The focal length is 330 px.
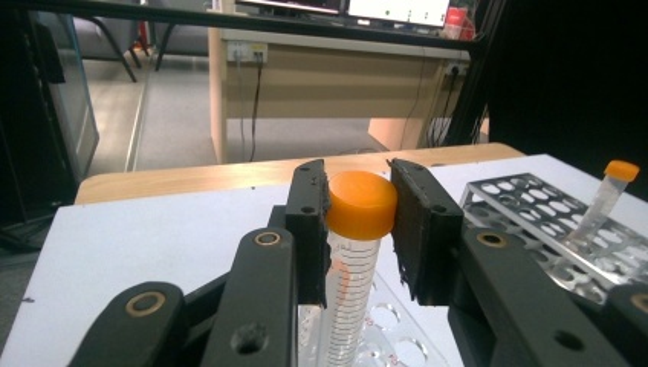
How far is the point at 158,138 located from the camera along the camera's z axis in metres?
2.06

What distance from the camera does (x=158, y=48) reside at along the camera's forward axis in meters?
3.55

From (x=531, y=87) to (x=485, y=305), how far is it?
60.35 inches

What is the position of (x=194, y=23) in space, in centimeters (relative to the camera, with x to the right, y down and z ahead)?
(-40.6, -50.4, 103.9)

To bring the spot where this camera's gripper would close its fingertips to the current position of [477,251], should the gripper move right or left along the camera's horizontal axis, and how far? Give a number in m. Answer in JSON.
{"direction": "right", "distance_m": 0.022}

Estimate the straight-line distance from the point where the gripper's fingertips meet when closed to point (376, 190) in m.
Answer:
0.01

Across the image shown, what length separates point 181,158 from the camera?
1864 mm

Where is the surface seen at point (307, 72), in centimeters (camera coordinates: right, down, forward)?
(-7.3, -51.9, 155.3)

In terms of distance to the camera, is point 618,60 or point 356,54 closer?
point 618,60

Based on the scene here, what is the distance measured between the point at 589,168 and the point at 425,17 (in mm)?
1270

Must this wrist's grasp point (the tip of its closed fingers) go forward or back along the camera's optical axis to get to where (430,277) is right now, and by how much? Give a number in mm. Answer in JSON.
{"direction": "back", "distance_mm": 31}

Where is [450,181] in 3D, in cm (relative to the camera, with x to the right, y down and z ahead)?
(19.4, -0.4, 50.9)

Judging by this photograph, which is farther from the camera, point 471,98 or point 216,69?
point 216,69

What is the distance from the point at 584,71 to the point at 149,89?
3014mm

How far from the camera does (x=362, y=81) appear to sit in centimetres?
165.6

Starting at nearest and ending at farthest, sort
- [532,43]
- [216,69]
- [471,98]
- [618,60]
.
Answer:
[618,60] → [532,43] → [471,98] → [216,69]

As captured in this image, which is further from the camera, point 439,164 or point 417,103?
point 417,103

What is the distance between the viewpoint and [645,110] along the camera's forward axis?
97.0cm

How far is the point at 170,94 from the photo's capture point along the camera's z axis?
111.86 inches

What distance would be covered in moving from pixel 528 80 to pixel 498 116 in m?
0.20

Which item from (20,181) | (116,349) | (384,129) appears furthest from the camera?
(384,129)

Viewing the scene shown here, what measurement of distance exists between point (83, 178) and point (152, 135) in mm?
739

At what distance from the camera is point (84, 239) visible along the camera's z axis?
0.30 metres

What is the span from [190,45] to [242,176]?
3.65m

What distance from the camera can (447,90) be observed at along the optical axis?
1824 mm

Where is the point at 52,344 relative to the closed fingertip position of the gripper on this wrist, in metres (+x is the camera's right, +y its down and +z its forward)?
(-0.191, 0.106, 0.108)

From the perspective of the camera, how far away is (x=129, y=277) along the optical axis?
27.5 centimetres
